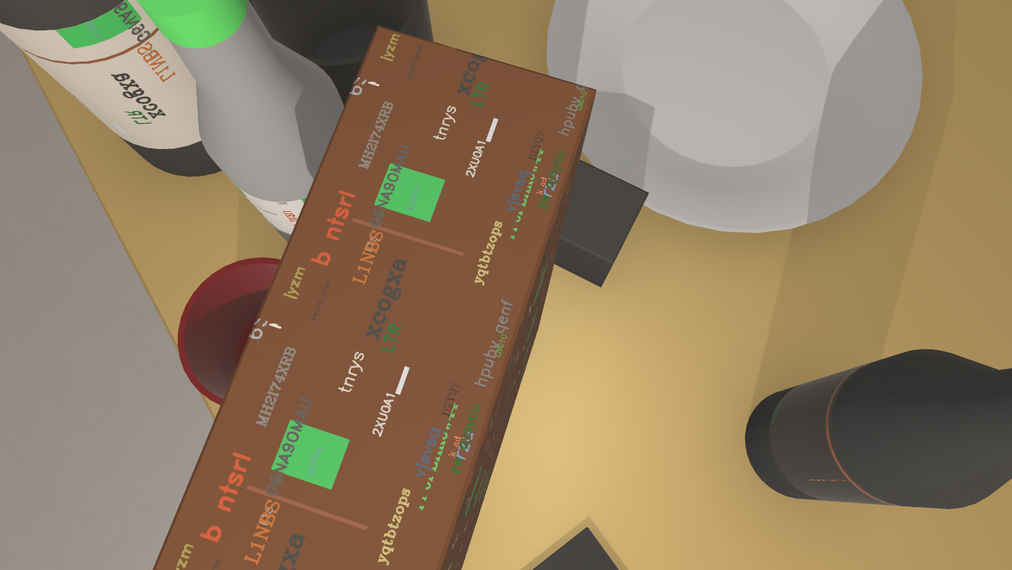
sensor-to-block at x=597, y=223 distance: 16 inches
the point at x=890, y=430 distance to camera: 11 inches
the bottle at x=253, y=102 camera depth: 11 inches
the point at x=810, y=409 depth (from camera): 13 inches
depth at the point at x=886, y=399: 11 inches
